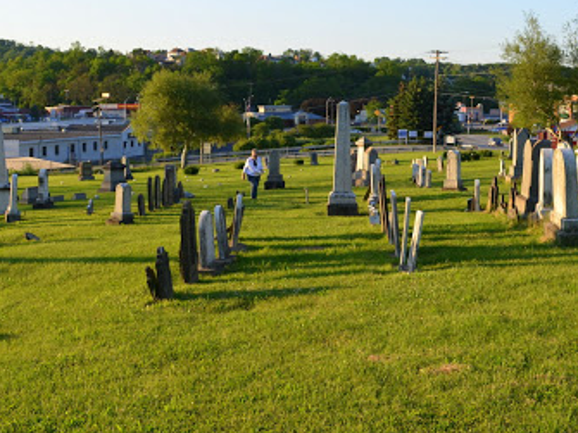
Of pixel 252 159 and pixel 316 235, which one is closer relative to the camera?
pixel 316 235

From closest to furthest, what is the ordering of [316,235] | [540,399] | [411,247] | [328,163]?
[540,399] → [411,247] → [316,235] → [328,163]

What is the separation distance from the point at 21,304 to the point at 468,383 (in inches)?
251

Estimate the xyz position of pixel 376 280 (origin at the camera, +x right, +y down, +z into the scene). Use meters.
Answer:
(1.12, 0.81, 11.16)

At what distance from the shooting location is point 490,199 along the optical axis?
59.7 feet

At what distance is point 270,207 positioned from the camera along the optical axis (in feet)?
72.9

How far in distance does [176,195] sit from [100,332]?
635 inches

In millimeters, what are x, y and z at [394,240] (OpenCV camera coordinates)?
(1593, 365, 13295)

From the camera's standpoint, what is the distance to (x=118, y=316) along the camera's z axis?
32.8 feet

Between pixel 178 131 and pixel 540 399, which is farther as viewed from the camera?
pixel 178 131

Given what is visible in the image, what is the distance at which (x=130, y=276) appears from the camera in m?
12.4

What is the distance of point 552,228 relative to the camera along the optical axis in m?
13.0

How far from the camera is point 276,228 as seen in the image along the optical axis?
56.1 ft

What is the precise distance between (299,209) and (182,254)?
10.1 m

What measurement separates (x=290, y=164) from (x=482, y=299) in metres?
36.3

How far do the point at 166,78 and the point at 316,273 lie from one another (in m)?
46.6

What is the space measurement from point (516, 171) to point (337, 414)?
21.0 m

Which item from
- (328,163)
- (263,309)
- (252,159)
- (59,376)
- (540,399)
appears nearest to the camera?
(540,399)

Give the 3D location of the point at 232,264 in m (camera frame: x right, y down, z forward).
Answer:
(-0.82, 0.70, 12.87)

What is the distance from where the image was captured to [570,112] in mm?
43996

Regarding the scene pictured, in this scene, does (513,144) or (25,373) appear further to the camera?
(513,144)

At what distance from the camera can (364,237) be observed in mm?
15168

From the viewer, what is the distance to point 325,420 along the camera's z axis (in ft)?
21.0
